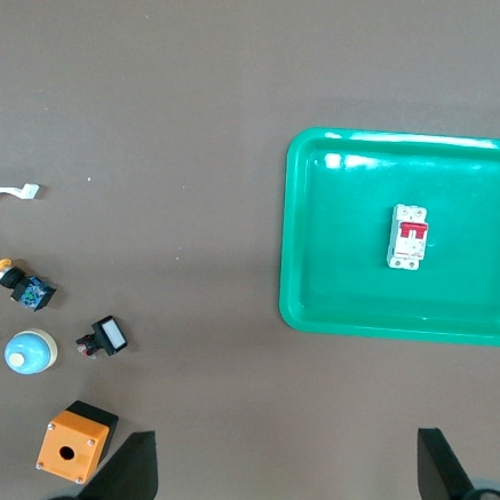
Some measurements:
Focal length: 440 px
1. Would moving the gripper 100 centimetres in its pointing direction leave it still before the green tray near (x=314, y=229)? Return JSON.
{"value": false}
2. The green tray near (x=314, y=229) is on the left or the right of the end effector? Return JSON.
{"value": "right"}
